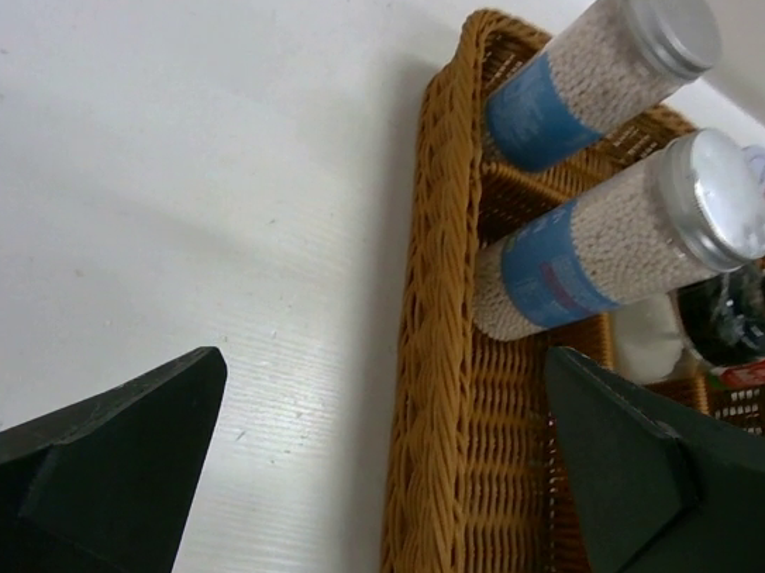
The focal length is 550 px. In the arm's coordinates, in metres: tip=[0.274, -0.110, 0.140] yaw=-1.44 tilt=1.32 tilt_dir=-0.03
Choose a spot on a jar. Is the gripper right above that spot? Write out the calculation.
Jar: at (645, 38)
Spot straight below the gripper: (244, 428)
Offset right in the picture ≈ 0.115 m
Offset up in the picture ≈ 0.156 m
Picture right, in the arm's axes = (cos(yaw), sin(yaw)) = (cos(-1.44), sin(-1.44)) = (0.130, -0.991)
Picture up, in the arm's axes = (-sin(yaw), cos(yaw)) = (0.991, 0.130)
Move = offset right * picture right + offset up * picture up = 0.115 * (0.130, -0.991) + 0.156 * (0.991, 0.130) = (0.170, -0.094) m
Target = tip + move = (0.274, -0.110) + (0.170, -0.094) = (0.444, -0.204) m
Distance to move = sqrt(0.170^2 + (-0.094)^2) = 0.194 m
Lined up (within 0.02 m)? 0.194 >= 0.02, so no
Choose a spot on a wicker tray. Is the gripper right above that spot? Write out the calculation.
Wicker tray: at (483, 551)
Spot straight below the gripper: (244, 428)
Offset right in the picture ≈ 0.129 m
Offset up in the picture ≈ -0.054 m
Picture right, in the arm's axes = (cos(yaw), sin(yaw)) = (cos(-1.44), sin(-1.44)) = (0.130, -0.991)
Picture up, in the arm's axes = (-sin(yaw), cos(yaw)) = (0.991, 0.130)
Move = offset right * picture right + offset up * picture up = 0.129 * (0.130, -0.991) + (-0.054) * (0.991, 0.130) = (-0.037, -0.135) m
Target = tip + move = (0.274, -0.110) + (-0.037, -0.135) = (0.237, -0.245) m
Distance to move = sqrt((-0.037)^2 + (-0.135)^2) = 0.140 m
Lined up (within 0.02 m)? 0.140 >= 0.02, so no
